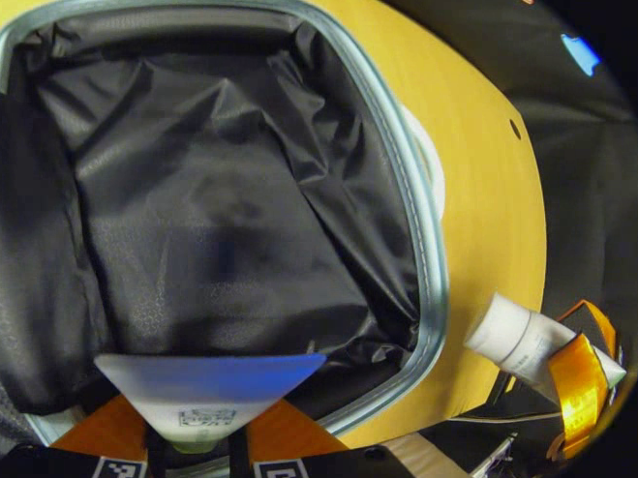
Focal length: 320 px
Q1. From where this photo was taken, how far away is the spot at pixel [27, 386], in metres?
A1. 0.062 m

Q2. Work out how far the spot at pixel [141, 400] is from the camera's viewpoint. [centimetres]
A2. 6.1 cm

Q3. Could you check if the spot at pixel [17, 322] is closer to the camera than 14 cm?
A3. yep

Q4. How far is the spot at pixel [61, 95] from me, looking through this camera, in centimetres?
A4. 12.2 cm

